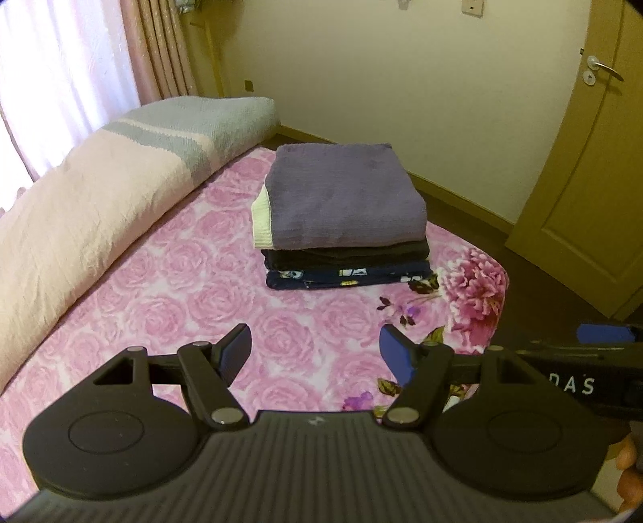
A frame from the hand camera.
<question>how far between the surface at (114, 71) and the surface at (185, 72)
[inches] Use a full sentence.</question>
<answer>The real-world distance between the surface at (114, 71) and the surface at (185, 72) is approximately 17.4 inches.</answer>
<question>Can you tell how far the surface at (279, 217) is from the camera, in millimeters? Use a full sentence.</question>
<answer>The surface at (279, 217) is at a depth of 479 millimeters.</answer>
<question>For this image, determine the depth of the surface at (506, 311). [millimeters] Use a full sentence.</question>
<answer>The camera sees the surface at (506, 311) at a depth of 1121 millimeters.</answer>
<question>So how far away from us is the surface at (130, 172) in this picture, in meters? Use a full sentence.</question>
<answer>In camera coordinates, the surface at (130, 172) has a depth of 0.688 meters.</answer>
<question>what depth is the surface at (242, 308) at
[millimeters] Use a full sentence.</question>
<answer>In camera coordinates, the surface at (242, 308) has a depth of 560 millimeters.</answer>
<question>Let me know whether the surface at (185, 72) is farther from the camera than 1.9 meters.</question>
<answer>No</answer>
